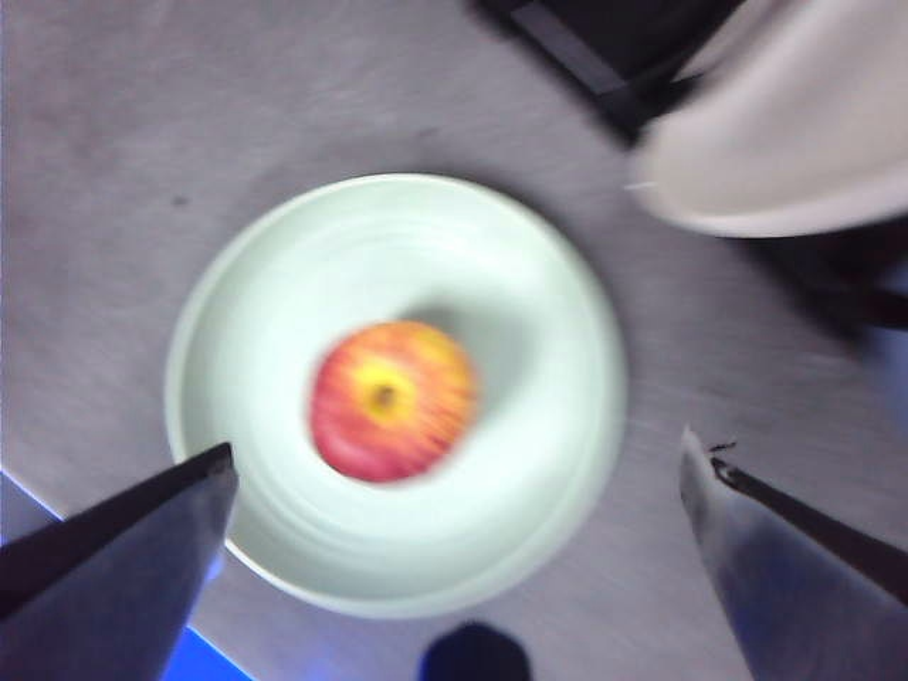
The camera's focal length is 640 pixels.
(1) How wide do my fingers need to spread to hold the apple (millimetres)? Reply in plain English.
Solution: I'd put it at 65 mm.
(2) Estimate how far from the lens the apple is. Measure in millimetres. Reply in plain English.
Solution: I'd say 245 mm.
